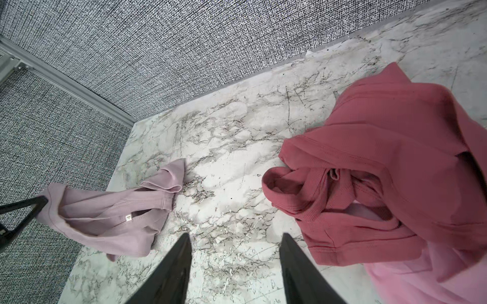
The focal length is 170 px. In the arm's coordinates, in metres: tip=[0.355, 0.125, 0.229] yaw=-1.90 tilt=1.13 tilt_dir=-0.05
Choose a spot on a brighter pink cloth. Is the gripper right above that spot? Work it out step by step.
Brighter pink cloth: at (411, 286)
Spot straight below the gripper: (310, 257)
Gap right in the picture ~ 0.094 m
Gap up in the picture ~ -0.026 m
Picture right, in the arm's axes = (cos(yaw), sin(yaw)) = (cos(-1.90), sin(-1.90)) = (-0.323, -0.946)
Picture up, in the arm's axes = (-sin(yaw), cos(yaw)) = (0.946, -0.323)
Move = gap right * picture right + gap up * picture up = 0.094 * (-0.323, -0.946) + (-0.026) * (0.946, -0.323) = (-0.055, -0.081) m
Goal = tip + move = (0.355, 0.125) + (-0.055, -0.081) = (0.300, 0.044) m
Distance to move = sqrt((-0.055)**2 + (-0.081)**2) = 0.098 m
Lined up (within 0.02 m)? 0.098 >= 0.02, so no
